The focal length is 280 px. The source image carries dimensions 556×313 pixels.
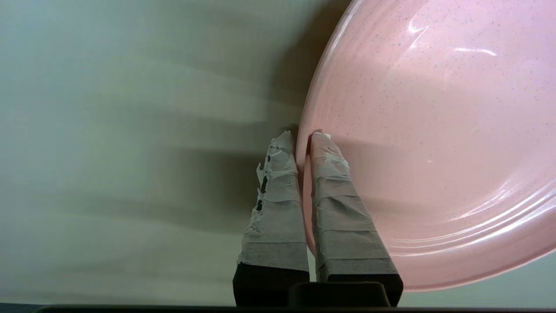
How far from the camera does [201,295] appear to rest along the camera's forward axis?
0.635ft

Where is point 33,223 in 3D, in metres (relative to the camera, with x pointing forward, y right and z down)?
(0.147, -0.128, 0.032)

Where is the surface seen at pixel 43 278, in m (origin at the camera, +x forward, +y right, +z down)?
(0.169, -0.141, 0.070)

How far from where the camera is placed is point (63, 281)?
0.172 metres

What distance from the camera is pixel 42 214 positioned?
146 millimetres

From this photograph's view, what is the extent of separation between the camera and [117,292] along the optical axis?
0.183 m

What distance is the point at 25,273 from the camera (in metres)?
0.166

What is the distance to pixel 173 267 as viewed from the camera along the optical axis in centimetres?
17.6

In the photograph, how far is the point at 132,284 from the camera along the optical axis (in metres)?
0.180

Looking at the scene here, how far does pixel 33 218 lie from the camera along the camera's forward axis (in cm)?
14.6

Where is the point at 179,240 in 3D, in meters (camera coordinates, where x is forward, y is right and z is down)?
(0.166, -0.058, 0.046)

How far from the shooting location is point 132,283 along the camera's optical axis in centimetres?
18.0
